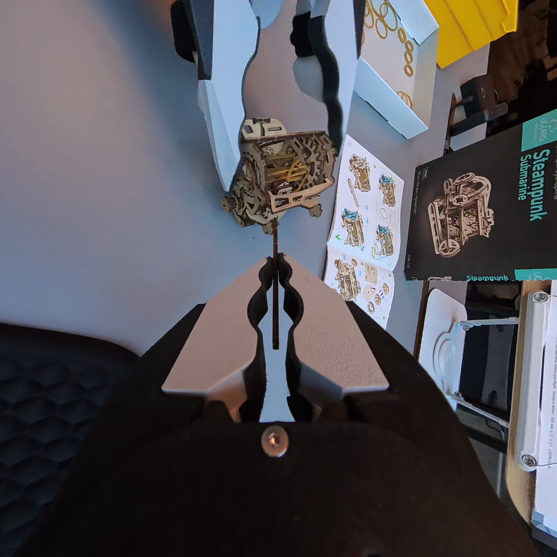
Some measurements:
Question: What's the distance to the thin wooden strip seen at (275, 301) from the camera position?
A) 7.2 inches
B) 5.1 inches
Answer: B

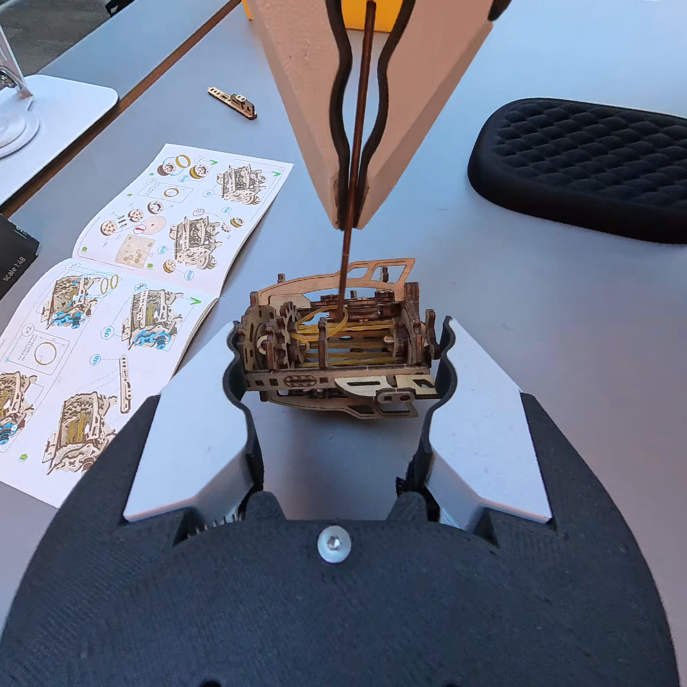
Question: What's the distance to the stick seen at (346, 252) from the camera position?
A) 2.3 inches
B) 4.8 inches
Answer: B

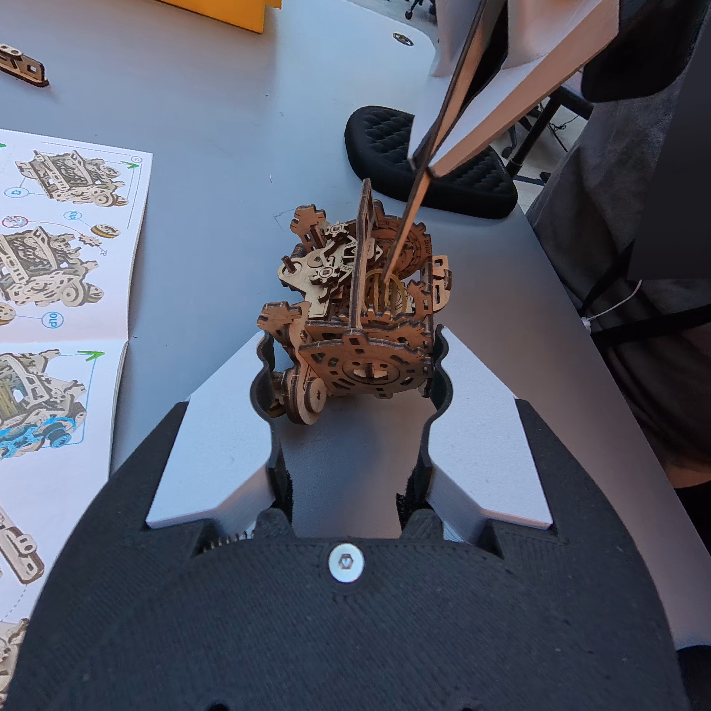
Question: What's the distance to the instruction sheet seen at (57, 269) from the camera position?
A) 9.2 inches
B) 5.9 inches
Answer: B

